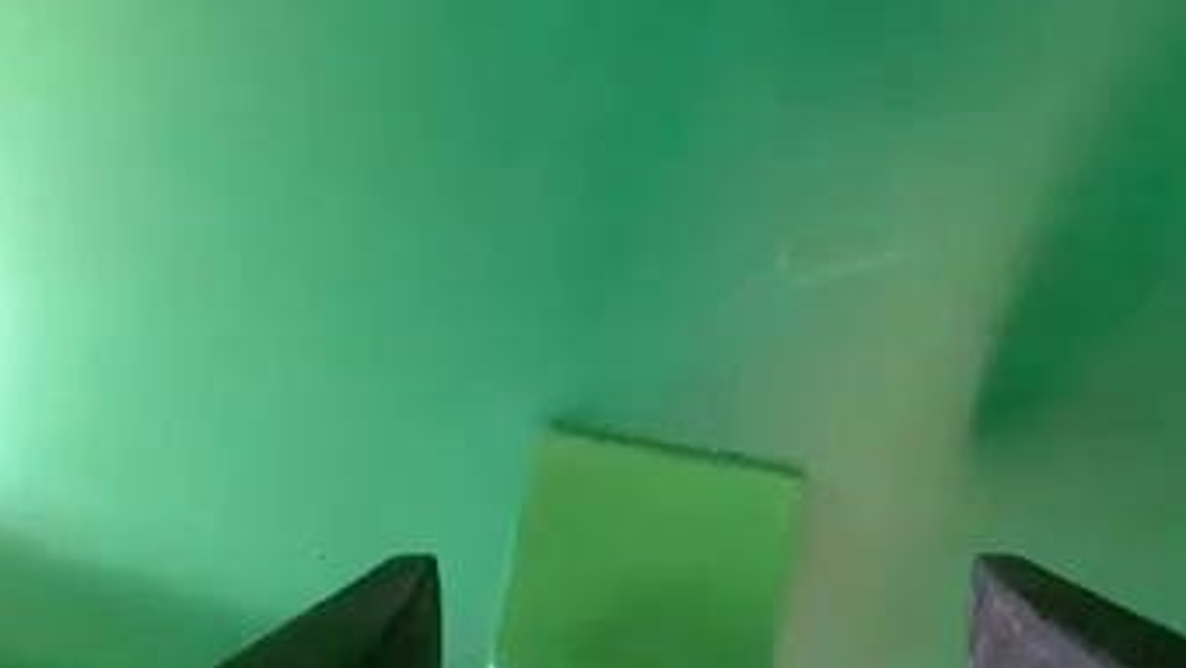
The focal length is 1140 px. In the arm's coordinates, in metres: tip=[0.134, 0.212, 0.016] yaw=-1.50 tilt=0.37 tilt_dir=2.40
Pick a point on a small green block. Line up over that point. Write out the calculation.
Small green block: pixel (648, 589)
Spot straight below the gripper: (752, 499)
Offset right in the image ≈ -0.010 m
Offset up in the image ≈ -0.008 m
Image right, in the arm's axes = (cos(yaw), sin(yaw)) = (cos(-1.50), sin(-1.50)) = (0.071, -0.997)
Image up, in the arm's axes = (-sin(yaw), cos(yaw)) = (0.997, 0.071)
Move = offset right · image right + offset up · image up = -0.010 · (0.071, -0.997) + (-0.008) · (0.997, 0.071) = (-0.009, 0.009) m
New position = tip + move = (0.134, 0.212) + (-0.009, 0.009) = (0.125, 0.221) m
Length of the move = √((-0.009)² + 0.009²) = 0.013 m
Lined up already (within 0.02 m)? 0.013 < 0.02, so yes
